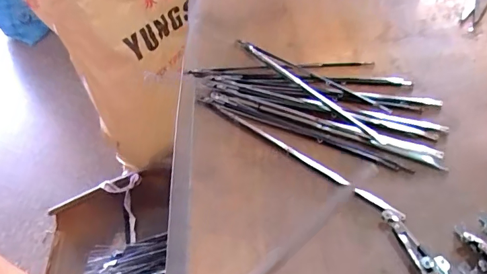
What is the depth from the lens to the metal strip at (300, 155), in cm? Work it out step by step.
Edge pixels: (202, 100), (404, 218)
True span across the line of sight ≈ 17.1 cm
Span in pixels = √((404 - 202)² + (218 - 100)²) = 234 px
Focal length ≈ 430 px
Depth = focal length × true span / span in pixels = 430 × 17.1 / 234 = 31.4 cm
